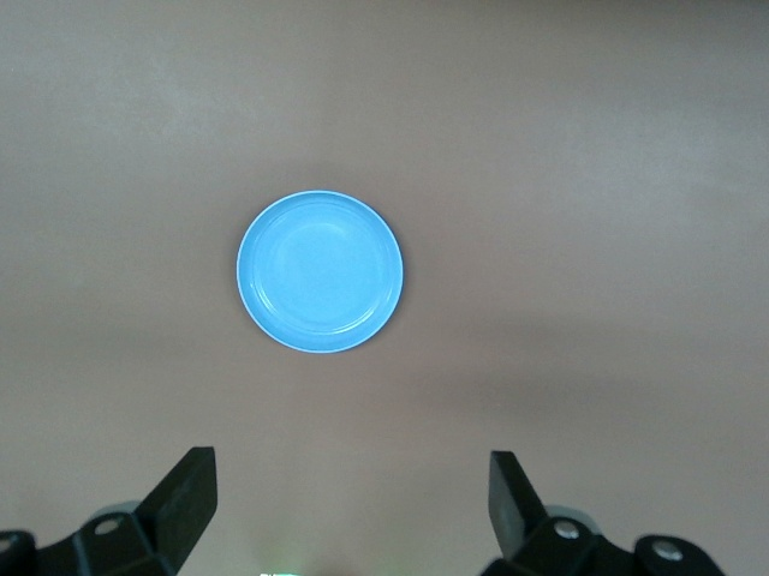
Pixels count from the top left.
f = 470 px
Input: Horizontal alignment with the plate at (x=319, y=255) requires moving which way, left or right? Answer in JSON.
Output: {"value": "left"}
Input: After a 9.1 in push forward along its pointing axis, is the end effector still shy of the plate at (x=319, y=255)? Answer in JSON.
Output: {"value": true}
